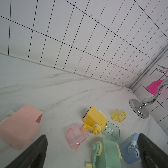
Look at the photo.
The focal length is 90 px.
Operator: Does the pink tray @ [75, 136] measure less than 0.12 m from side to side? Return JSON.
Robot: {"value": true}
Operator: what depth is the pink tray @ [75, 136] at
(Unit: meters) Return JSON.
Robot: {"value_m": 0.281}
